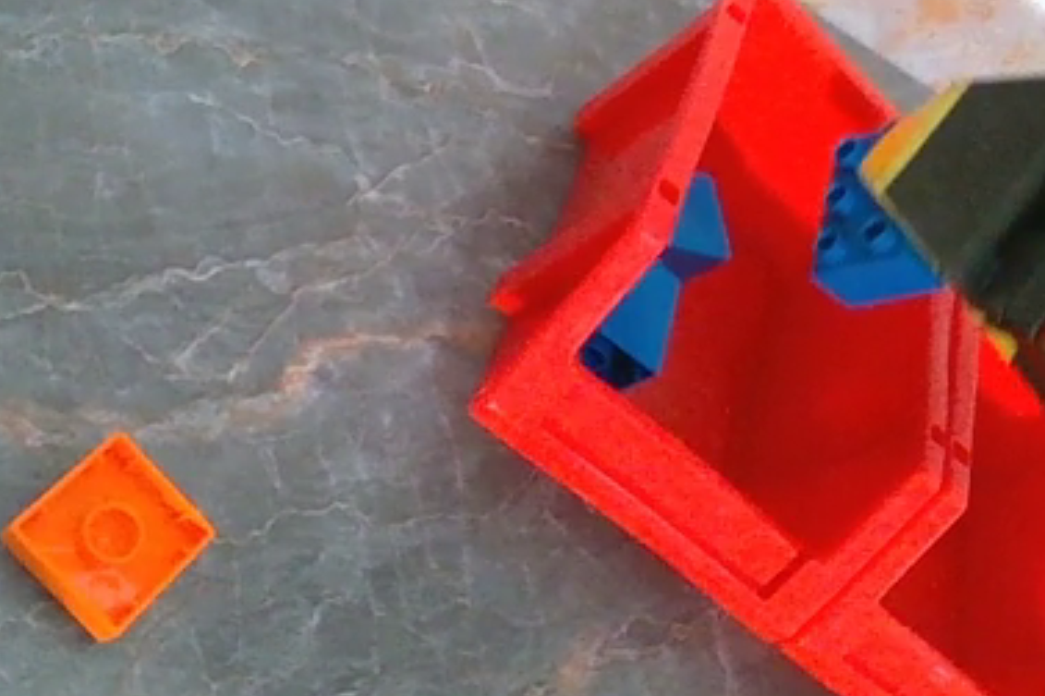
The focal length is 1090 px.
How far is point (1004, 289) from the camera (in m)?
0.236
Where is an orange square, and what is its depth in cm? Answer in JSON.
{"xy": [115, 531], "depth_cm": 23.4}
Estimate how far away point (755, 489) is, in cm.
35.6
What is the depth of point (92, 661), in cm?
23.0
